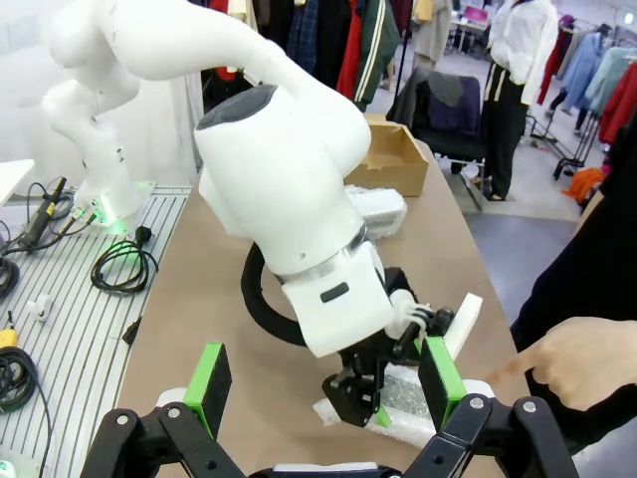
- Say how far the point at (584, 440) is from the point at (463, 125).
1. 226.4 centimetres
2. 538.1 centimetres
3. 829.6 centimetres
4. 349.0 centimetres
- 1
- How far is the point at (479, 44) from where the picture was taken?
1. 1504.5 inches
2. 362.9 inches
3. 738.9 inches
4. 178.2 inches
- 4
